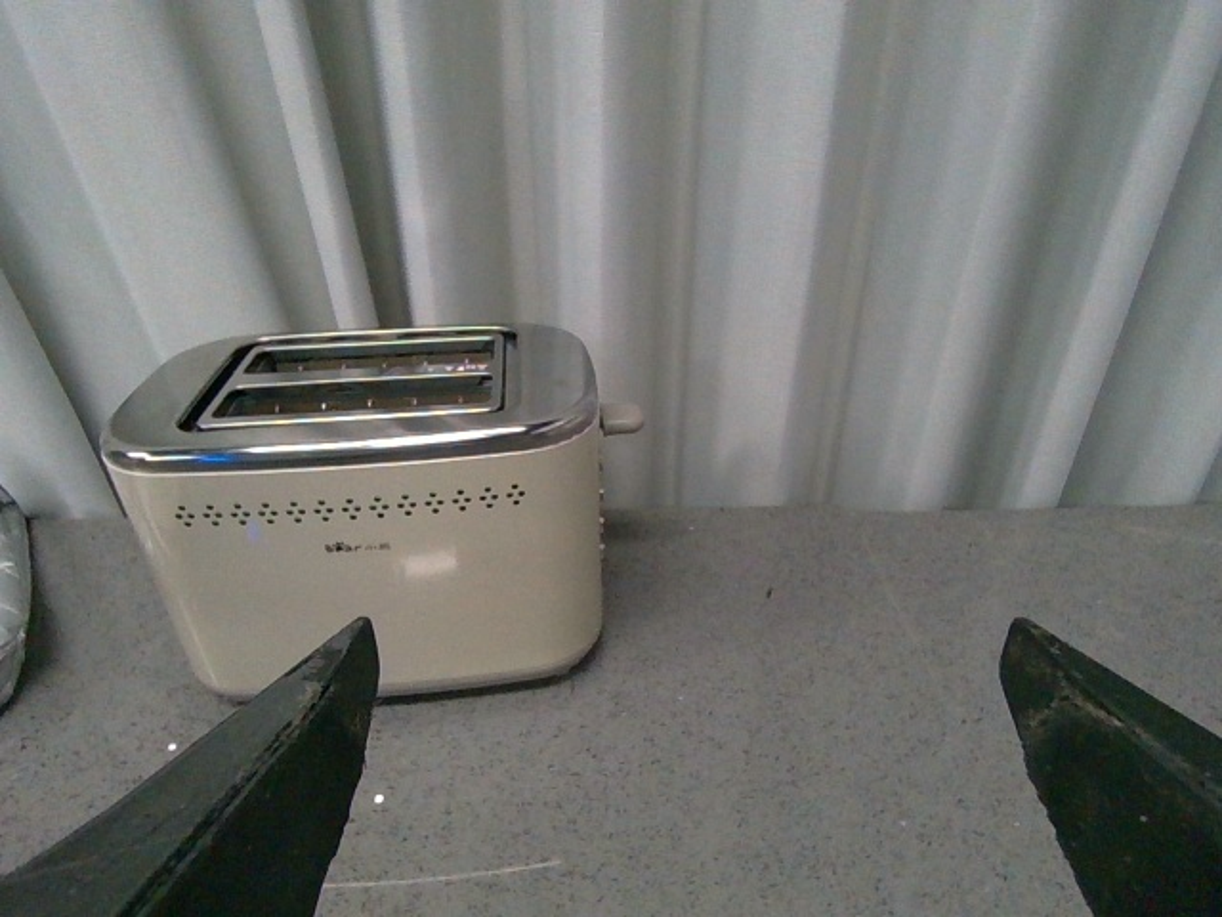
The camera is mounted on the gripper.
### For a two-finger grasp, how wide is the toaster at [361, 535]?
It measures about 23.6cm.

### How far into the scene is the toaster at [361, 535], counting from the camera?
Roughly 37.7cm.

